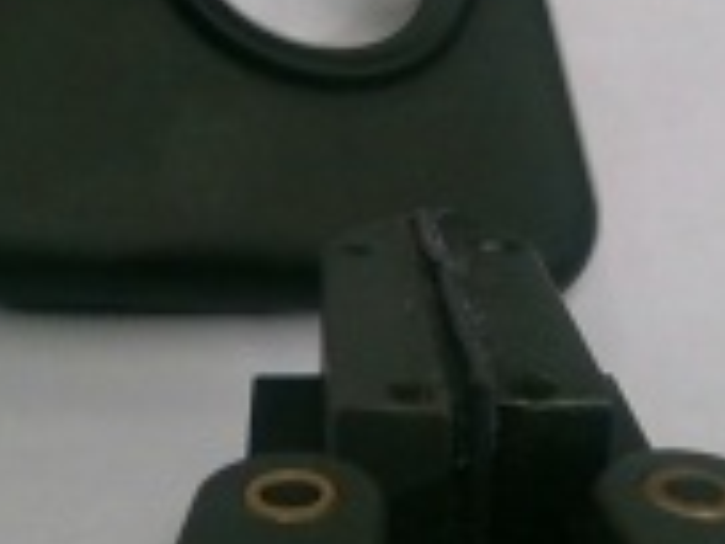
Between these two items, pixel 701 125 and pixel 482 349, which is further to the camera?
pixel 701 125

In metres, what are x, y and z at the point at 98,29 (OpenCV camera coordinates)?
(-0.028, -0.026, 0.123)

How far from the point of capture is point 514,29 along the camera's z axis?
14.4cm

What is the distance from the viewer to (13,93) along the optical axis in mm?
117

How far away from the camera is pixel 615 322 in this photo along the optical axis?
0.143 metres

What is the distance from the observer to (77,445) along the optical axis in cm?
11.4

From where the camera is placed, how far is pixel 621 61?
163mm

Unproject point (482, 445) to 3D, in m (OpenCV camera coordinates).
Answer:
(0.008, 0.012, 0.078)

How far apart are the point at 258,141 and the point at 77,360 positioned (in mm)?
30

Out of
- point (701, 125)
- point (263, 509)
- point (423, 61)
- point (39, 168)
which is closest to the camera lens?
point (263, 509)

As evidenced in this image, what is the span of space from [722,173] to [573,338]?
84 millimetres

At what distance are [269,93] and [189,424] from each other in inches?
1.45

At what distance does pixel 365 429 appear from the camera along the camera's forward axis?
77 millimetres

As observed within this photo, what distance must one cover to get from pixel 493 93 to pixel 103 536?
67 millimetres

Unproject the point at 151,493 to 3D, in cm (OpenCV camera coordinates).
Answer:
(-2.1, 2.2, 11.4)

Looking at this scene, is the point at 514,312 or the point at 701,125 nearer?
the point at 514,312

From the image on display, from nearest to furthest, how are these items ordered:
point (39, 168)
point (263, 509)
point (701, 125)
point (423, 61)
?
point (263, 509) → point (39, 168) → point (423, 61) → point (701, 125)

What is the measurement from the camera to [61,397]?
0.115m

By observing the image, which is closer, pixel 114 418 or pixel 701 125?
pixel 114 418

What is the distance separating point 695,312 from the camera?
0.148m

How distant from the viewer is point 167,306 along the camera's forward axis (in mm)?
120

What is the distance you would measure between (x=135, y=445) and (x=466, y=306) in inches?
1.68
